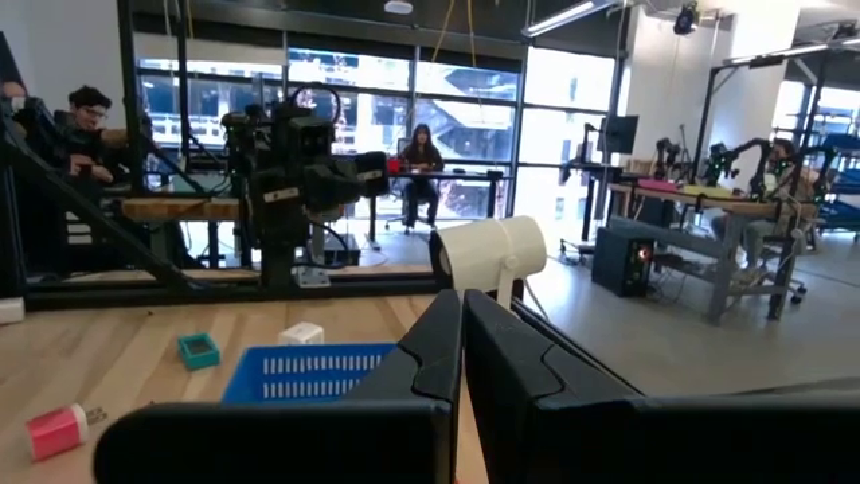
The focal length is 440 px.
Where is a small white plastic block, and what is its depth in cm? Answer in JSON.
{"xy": [305, 334], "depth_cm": 54.1}
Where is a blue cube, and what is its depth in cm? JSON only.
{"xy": [198, 350], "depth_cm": 52.3}
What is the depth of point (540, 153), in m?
4.645
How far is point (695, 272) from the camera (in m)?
3.109
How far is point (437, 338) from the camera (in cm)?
7.8
